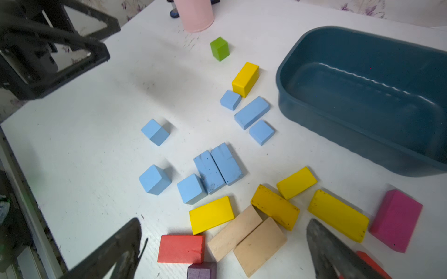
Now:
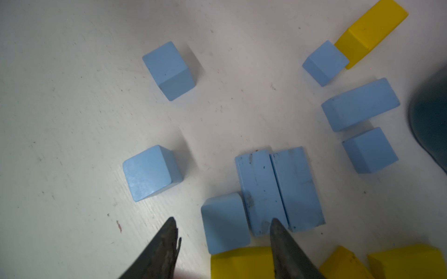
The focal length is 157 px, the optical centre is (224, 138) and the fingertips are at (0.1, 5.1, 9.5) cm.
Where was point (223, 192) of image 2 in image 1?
[187, 176]
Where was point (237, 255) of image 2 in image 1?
[201, 207]
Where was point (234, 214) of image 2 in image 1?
[192, 183]
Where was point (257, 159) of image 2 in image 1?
[203, 156]
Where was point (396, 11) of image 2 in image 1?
[252, 66]
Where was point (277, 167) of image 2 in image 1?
[214, 156]
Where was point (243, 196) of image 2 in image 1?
[199, 176]
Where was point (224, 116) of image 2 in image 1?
[186, 143]
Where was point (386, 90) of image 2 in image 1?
[260, 100]
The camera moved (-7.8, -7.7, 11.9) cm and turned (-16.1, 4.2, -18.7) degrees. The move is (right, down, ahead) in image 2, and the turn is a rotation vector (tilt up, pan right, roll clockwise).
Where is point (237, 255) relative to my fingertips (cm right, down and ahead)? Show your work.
In image 1: (201, 207)
Lens distortion: small
Corrected for the turn = (201, 207) rotated by (16.1, -4.2, 18.7) degrees = (178, 149)
Disparity in y = 149 − 255 = -106 px
Pixels from centre = 149 − 138 = 11 px
Depth = (focal length × move down − pixels from centre × move ahead) ÷ disparity = (157 × (-7.7) − 11 × 11.9) ÷ (-106) = (-1208.9 − 130.9) ÷ (-106) = -1339.8 ÷ (-106) = 12.6 cm
Right of the camera ≈ 1.0 cm
Down from the camera ≈ 8.8 cm
Offset = (right, down, depth) − fingertips = (1.0, 8.8, 12.6) − (0.1, 5.1, 9.5) = (0.9, 3.7, 3.1) cm
Between the fingers? no
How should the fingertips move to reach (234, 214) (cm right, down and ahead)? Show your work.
In image 1: (192, 183)
Lens distortion: small
Corrected for the turn = (192, 183) rotated by (16.1, -4.2, 18.7) degrees = (175, 125)
Disparity in y = 125 − 214 = -89 px
Pixels from centre = 125 − 138 = -13 px
Depth = (focal length × move down − pixels from centre × move ahead) ÷ disparity = (157 × (-7.7) − (-13) × 11.9) ÷ (-89) = (-1208.9 − (-154.7)) ÷ (-89) = -1054.2 ÷ (-89) = 11.8 cm
Right of the camera ≈ 0.7 cm
Down from the camera ≈ 5.4 cm
Offset = (right, down, depth) − fingertips = (0.7, 5.4, 11.8) − (0.1, 5.1, 9.5) = (0.6, 0.3, 2.3) cm
Between the fingers? no
